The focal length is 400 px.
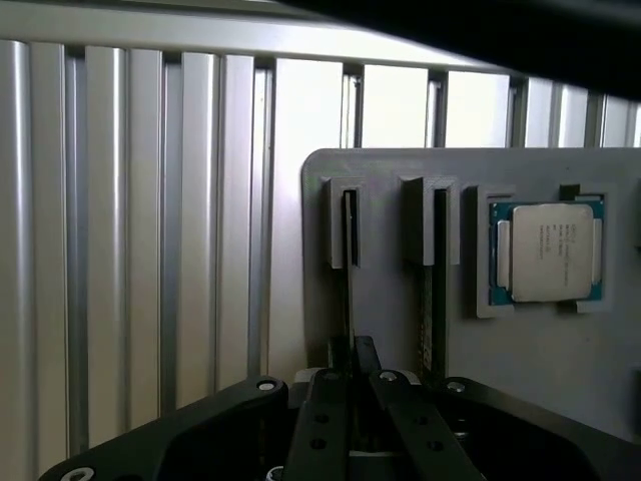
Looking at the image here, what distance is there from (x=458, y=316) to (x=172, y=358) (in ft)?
0.436

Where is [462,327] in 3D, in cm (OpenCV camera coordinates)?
(6.7, 3.8, 18.4)

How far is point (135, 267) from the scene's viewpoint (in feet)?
0.571

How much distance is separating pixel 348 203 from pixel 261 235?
0.160 feet

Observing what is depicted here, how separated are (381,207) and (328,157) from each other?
0.107ft

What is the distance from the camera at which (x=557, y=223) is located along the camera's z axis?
169mm

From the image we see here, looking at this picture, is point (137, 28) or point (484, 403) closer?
point (484, 403)

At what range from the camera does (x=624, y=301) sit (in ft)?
0.625

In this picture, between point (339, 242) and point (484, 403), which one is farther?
point (339, 242)

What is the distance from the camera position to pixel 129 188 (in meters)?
0.172

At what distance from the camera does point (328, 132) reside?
0.178 m

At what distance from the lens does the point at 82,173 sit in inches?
6.74

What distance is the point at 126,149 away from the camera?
172 mm

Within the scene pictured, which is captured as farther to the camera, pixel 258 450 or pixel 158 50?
pixel 158 50

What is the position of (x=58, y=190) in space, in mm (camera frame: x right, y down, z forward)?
(-113, -23, 169)

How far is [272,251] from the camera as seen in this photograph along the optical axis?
0.587ft

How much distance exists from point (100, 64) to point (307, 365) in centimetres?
16.0

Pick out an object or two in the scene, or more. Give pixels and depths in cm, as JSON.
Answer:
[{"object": "grey parts holder", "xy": [391, 321], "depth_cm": 18.0}, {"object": "ram", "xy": [350, 263], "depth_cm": 15.5}, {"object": "square silver processor", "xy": [546, 254], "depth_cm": 17.0}]
